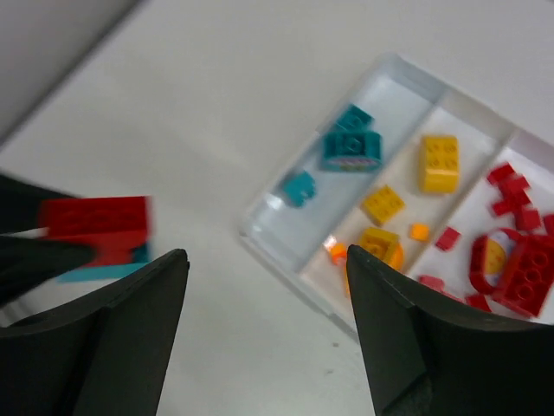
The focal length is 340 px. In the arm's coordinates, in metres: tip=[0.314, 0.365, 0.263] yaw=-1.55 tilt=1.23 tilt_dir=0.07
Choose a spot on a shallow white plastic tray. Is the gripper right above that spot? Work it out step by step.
Shallow white plastic tray: pixel (410, 104)
Going straight down, the gripper lands at: (309, 302)
Gap right in the image ≈ 0.131 m
Gap up in the image ≈ 0.217 m
Image right, in the arm's axes = (cos(yaw), sin(yaw)) = (cos(-1.55), sin(-1.55)) = (0.021, -1.000)
Image up, in the arm's axes = (-sin(yaw), cos(yaw)) = (1.000, 0.021)
Move = gap right × image right + gap up × image up = 0.131 × (0.021, -1.000) + 0.217 × (1.000, 0.021) = (0.220, -0.126) m
New position = tip + move = (0.314, 0.365) + (0.220, -0.126) = (0.534, 0.239) m
Length of the move = √(0.220² + (-0.126)²) = 0.254 m
Lined up (within 0.02 m)? 0.254 ≥ 0.02, so no
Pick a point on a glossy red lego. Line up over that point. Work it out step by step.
Glossy red lego: pixel (108, 224)
Going straight down, the gripper lands at: (309, 302)
Gap right in the image ≈ -0.113 m
Gap up in the image ≈ 0.035 m
Image right, in the arm's axes = (cos(yaw), sin(yaw)) = (cos(-1.55), sin(-1.55)) = (0.021, -1.000)
Image up, in the arm's axes = (-sin(yaw), cos(yaw)) = (1.000, 0.021)
Move = gap right × image right + gap up × image up = -0.113 × (0.021, -1.000) + 0.035 × (1.000, 0.021) = (0.033, 0.114) m
New position = tip + move = (0.314, 0.365) + (0.033, 0.114) = (0.347, 0.479) m
Length of the move = √(0.033² + 0.114²) = 0.119 m
Lined up before moving (within 0.02 m)? 0.119 ≥ 0.02, so no
